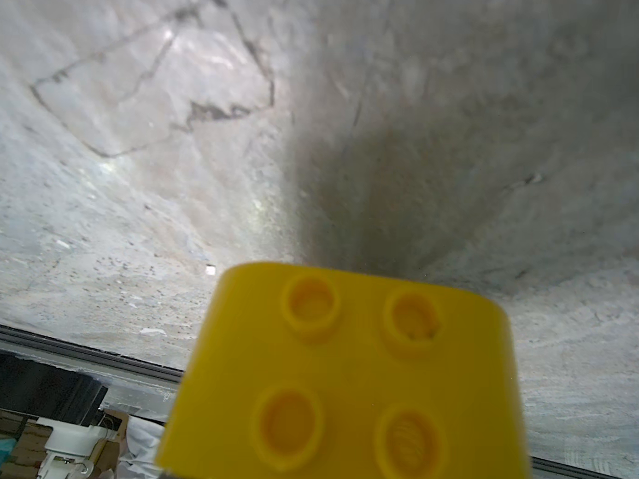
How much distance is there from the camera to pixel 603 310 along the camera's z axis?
93 millimetres

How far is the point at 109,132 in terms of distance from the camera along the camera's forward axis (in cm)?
7.8

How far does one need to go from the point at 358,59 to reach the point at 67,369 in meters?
0.39

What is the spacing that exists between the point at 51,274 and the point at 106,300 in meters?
0.03

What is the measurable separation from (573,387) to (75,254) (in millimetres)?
231

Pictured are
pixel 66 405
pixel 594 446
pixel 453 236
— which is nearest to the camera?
pixel 453 236

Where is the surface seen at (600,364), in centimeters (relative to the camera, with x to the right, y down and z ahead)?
(11.4, 4.7, 11.9)

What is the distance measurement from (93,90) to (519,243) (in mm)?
106

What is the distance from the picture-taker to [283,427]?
0.05m

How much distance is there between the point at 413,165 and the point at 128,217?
9.1 cm

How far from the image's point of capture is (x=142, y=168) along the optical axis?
0.280 ft

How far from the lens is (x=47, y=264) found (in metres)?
0.15

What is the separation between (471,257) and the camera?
8.6 cm

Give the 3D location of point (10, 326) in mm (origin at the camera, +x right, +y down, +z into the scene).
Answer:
(-245, 65, 259)

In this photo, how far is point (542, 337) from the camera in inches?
4.41

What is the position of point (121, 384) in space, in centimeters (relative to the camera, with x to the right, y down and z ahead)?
(-21.3, 14.7, 34.3)

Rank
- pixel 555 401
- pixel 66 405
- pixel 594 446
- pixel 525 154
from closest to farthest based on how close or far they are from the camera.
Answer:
pixel 525 154 < pixel 555 401 < pixel 594 446 < pixel 66 405

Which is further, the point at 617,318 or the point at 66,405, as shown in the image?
the point at 66,405

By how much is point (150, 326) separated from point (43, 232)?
0.08 m

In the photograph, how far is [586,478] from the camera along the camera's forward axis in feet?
1.06

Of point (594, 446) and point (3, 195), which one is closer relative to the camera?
point (3, 195)

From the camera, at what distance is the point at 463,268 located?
0.09 metres

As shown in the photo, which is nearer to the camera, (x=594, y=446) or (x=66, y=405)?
(x=594, y=446)
